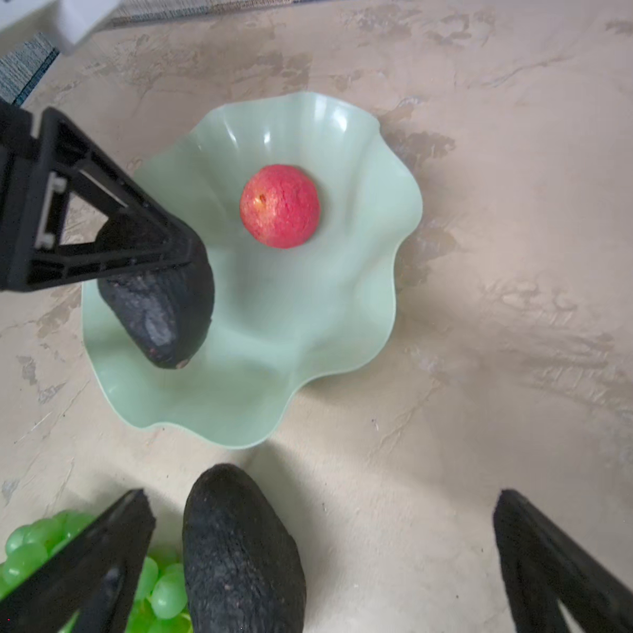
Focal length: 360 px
versus the dark avocado seen at (241, 555), the mint-green fruit bowl seen at (304, 301) in camera depth: farther
To line up with the dark avocado seen at (241, 555), the gripper should sidestep left.
Toward the mint-green fruit bowl seen at (304, 301), the dark avocado seen at (241, 555) must move in the image in this vertical direction: up.
